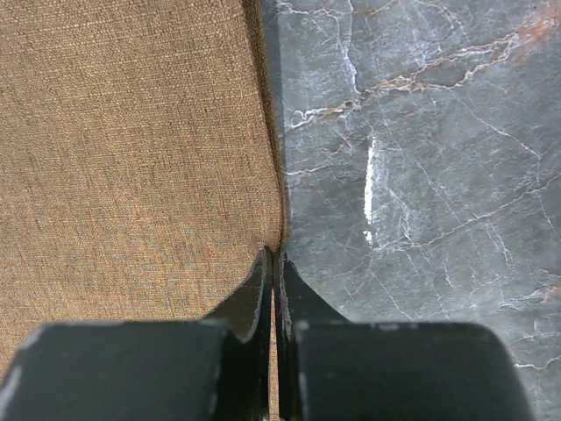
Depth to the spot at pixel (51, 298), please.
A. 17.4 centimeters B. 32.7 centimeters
A. 17.4 centimeters
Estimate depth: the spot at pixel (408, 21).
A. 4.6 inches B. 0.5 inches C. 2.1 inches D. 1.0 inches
A. 4.6 inches
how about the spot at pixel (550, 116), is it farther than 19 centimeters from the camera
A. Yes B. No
B. No
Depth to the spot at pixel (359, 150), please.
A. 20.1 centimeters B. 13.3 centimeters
B. 13.3 centimeters
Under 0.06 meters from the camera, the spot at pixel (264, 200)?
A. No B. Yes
A. No
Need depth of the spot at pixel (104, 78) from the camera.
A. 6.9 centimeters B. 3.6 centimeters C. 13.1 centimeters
C. 13.1 centimeters
